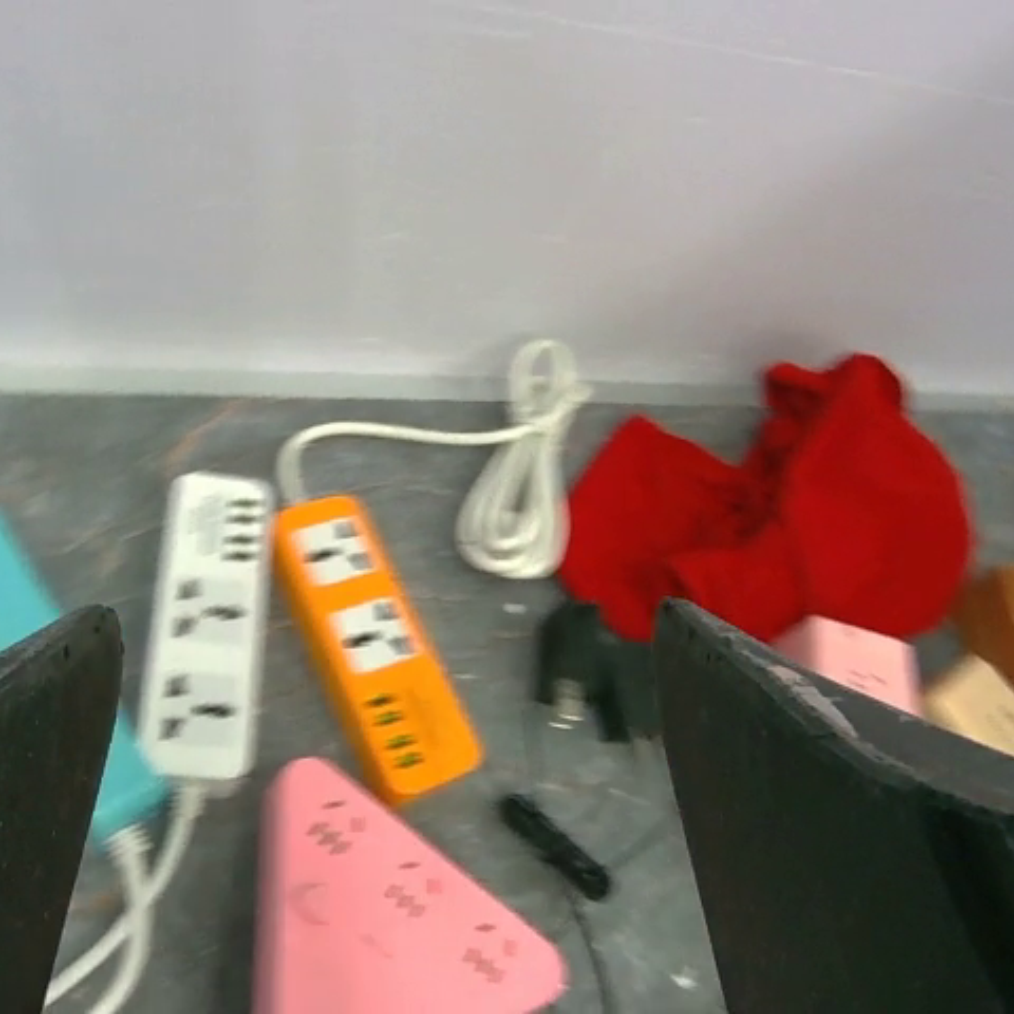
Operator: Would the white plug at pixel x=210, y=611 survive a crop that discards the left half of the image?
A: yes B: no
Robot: B
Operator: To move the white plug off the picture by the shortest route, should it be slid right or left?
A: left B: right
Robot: A
